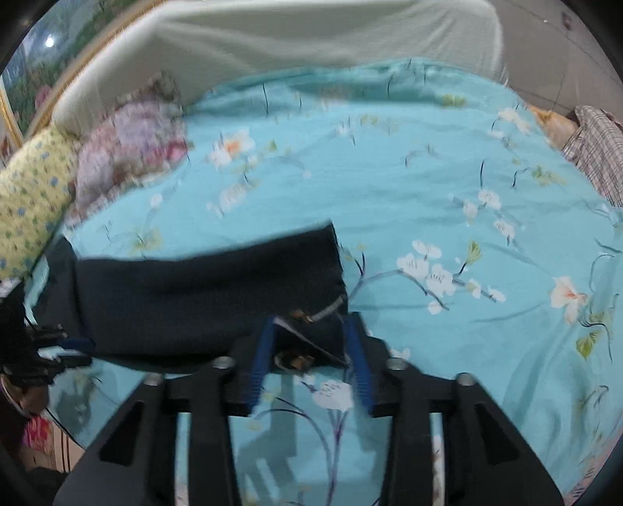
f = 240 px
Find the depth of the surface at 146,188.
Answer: roughly 15.8in
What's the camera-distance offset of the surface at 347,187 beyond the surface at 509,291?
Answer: roughly 4.6in
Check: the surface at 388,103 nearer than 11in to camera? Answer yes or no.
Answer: no
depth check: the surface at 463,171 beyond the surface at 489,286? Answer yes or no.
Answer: yes
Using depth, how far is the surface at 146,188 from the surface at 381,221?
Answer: roughly 18.1in
